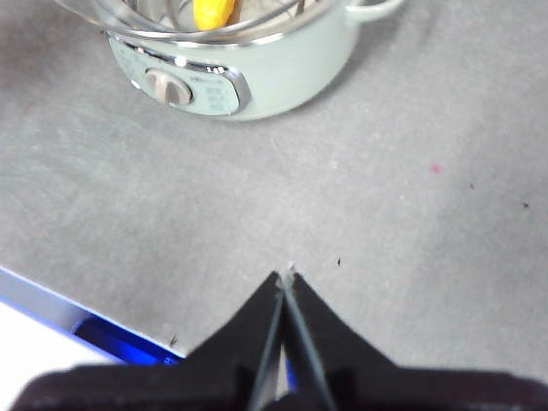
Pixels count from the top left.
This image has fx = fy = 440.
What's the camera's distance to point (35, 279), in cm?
40.6 cm or so.

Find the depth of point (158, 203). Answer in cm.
About 42.2 cm from the camera.

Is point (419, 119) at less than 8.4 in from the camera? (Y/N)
N

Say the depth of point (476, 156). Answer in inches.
It's 16.7 in away.

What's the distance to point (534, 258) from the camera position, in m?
Maybe 0.395 m.

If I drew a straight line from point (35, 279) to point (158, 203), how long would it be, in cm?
Just about 12.6 cm.

